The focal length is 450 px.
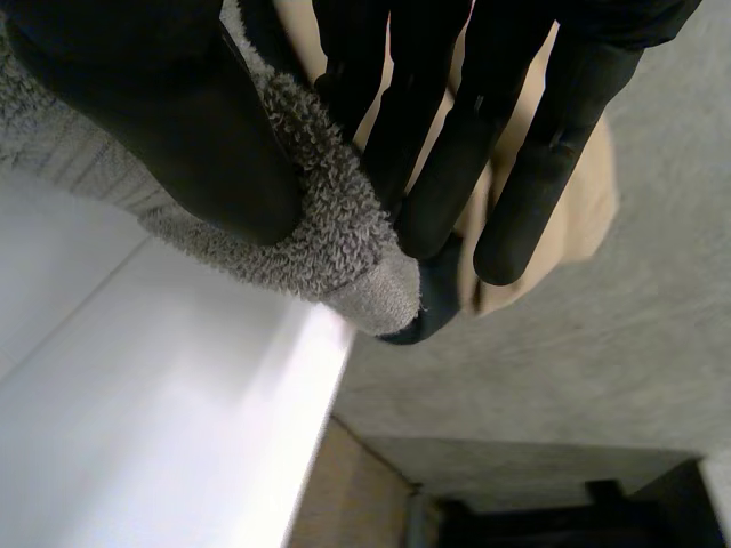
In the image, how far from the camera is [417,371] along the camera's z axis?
102.8 centimetres

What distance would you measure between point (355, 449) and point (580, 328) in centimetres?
71.0

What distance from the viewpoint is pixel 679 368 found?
841 mm

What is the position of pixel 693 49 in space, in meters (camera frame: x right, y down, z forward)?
(0.394, -0.262, 0.529)

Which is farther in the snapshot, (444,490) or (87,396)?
(444,490)

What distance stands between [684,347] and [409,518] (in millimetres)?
922

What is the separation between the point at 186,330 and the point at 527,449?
1.13 metres

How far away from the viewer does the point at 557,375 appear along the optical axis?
3.053 ft

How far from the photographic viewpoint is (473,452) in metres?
1.19

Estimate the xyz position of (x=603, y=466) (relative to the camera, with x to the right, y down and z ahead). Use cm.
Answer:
(59.3, 48.1, 109.3)

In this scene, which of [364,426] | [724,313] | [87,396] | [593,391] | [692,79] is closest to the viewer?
[87,396]

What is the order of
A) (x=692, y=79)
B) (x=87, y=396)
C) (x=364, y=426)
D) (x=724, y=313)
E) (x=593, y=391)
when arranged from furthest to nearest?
1. (x=364, y=426)
2. (x=593, y=391)
3. (x=724, y=313)
4. (x=692, y=79)
5. (x=87, y=396)

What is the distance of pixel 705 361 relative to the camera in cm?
81.6

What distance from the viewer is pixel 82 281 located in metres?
0.16

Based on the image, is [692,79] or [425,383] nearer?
[692,79]

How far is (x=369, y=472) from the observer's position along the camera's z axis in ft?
4.15

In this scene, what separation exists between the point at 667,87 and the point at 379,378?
0.79 meters

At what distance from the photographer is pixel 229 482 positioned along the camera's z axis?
18.2cm

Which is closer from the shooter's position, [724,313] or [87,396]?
[87,396]

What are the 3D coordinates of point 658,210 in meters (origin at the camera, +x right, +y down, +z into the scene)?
(0.440, -0.089, 0.661)

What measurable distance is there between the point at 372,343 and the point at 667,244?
1.889 feet

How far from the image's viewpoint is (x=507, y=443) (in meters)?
1.12

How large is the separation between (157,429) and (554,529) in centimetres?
140.3
